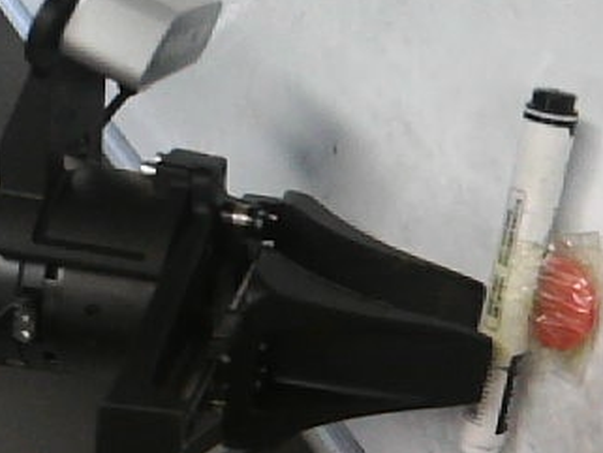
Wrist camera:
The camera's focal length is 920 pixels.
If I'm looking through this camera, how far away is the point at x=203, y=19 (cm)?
27.1 centimetres.
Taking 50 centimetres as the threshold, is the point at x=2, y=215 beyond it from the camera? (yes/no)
No.
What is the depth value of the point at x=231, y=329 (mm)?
241 millimetres.
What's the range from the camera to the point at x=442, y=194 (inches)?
13.0 inches.
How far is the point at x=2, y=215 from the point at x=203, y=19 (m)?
0.077 metres.
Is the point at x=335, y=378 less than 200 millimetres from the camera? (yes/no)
No.
